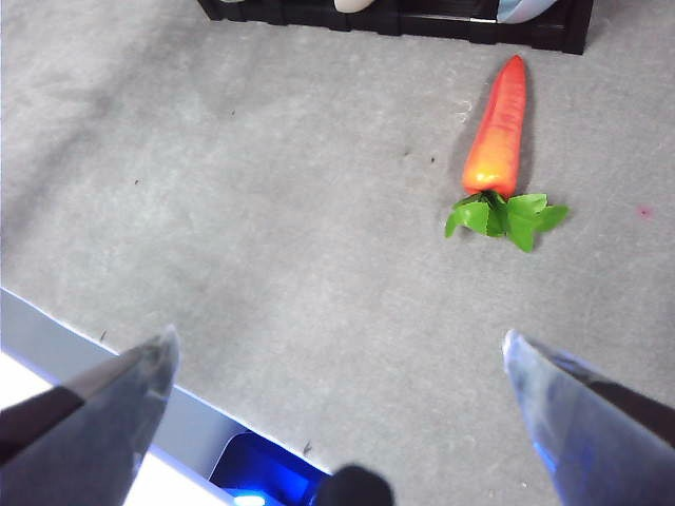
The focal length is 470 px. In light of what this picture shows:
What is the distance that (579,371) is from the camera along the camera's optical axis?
0.11 metres

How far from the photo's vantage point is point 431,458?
32.0 centimetres

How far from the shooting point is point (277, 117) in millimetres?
464

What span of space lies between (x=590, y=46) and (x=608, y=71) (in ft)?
0.10

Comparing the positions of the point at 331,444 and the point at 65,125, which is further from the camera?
the point at 65,125

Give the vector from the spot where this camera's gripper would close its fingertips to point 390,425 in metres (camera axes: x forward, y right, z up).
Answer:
(0.201, 0.032, -0.096)

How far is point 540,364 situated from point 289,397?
0.28m

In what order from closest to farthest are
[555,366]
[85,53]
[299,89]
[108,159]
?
[555,366], [299,89], [108,159], [85,53]

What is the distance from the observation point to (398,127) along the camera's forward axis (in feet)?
1.39

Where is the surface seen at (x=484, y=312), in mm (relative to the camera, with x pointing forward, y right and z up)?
(344, 100, -44)

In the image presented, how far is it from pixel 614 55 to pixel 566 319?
226mm

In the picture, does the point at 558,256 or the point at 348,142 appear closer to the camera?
the point at 558,256

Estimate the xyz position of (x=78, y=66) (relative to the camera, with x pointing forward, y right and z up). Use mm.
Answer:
(586, -328, 227)

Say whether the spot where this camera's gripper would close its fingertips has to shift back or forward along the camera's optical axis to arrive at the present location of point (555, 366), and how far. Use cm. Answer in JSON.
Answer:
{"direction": "back", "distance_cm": 2.4}

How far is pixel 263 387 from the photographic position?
0.37 meters

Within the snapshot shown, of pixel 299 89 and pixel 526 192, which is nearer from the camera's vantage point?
pixel 526 192

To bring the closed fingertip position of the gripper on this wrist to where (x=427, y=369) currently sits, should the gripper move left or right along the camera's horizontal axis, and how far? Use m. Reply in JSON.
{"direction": "right", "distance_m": 0.059}

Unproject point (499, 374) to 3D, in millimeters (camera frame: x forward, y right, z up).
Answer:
(327, 105, -85)

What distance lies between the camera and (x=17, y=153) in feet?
1.83

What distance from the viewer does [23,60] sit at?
0.63 m

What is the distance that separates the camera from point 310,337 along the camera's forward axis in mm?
374

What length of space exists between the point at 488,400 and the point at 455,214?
13.1cm

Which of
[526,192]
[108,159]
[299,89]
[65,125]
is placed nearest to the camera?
[526,192]

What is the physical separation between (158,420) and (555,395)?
9.5 cm

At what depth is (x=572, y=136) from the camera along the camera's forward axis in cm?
37.4

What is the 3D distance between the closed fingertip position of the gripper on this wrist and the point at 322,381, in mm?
238

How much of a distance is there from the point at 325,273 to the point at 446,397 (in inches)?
5.29
